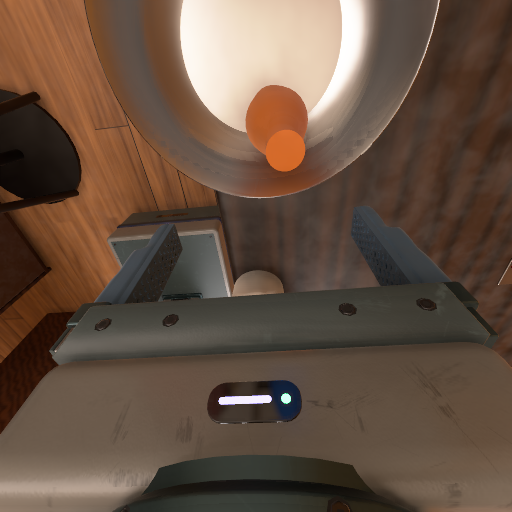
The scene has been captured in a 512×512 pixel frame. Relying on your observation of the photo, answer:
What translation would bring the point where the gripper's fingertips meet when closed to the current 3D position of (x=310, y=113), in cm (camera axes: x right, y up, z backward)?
(6.6, 16.7, -16.4)

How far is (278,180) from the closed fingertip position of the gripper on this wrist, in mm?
176

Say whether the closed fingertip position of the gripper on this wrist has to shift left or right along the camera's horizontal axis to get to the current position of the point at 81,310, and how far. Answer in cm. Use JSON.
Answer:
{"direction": "left", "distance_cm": 7.1}

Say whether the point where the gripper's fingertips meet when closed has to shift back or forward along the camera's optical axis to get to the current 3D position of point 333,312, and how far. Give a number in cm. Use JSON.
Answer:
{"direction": "back", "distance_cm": 9.3}

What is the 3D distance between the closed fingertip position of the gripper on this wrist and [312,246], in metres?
0.30

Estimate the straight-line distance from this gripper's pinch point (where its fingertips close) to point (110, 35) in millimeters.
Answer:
249

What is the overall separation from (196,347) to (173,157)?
27.6 centimetres

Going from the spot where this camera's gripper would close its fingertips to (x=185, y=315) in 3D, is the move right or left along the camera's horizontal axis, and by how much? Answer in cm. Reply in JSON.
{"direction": "left", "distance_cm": 2.5}

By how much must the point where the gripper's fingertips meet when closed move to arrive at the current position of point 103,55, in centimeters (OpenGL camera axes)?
(-14.7, 17.0, -7.3)

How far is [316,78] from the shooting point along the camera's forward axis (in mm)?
307

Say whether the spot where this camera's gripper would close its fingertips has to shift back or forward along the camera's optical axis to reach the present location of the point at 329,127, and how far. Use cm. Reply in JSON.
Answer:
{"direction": "forward", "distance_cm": 15.6}

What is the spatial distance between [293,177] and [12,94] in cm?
120.9

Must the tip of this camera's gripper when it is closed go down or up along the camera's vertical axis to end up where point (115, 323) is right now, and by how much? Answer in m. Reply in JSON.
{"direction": "down", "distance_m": 0.037}

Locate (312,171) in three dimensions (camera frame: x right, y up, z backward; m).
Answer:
(0.069, 0.103, -0.308)

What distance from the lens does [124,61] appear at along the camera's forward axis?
0.26 metres

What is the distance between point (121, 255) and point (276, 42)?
94.7cm

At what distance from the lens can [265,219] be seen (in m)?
0.42

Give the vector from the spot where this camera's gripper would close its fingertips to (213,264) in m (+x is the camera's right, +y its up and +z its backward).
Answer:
(-0.177, -0.052, -0.863)

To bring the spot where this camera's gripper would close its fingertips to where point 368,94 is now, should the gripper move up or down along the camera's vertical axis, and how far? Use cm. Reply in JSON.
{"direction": "up", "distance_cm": 16.4}

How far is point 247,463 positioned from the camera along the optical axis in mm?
39
